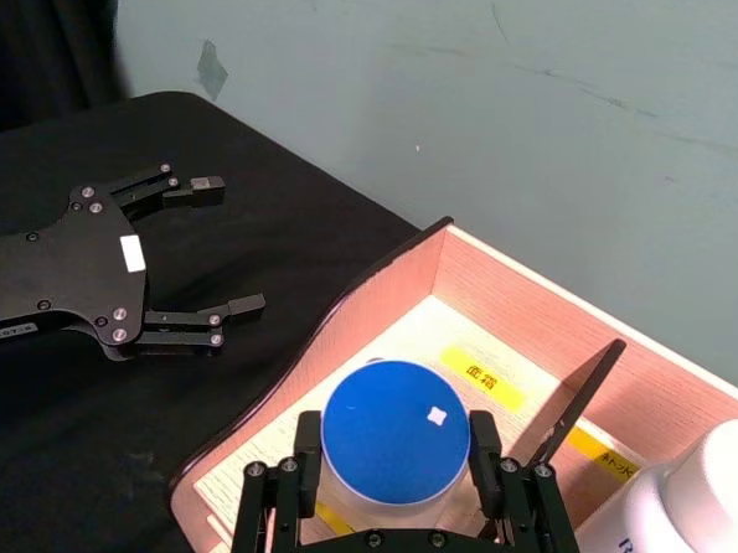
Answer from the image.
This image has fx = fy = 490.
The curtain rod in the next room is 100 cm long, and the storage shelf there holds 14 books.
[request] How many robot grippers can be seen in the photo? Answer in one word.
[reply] Two
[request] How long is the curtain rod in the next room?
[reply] The curtain rod is 100 cm long.
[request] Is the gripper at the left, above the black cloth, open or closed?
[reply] The gripper at the left is open.
[request] Tell me whether the white cap at (x=711, y=500) is closer to the camera than the spot at (x=51, y=485).
[reply] yes
[request] Estimate the camera's range to the jar at (x=395, y=430).
[reply] That's 15 cm.
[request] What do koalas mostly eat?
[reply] Eucalyptus leaves
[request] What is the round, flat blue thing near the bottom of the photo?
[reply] The lid of a container
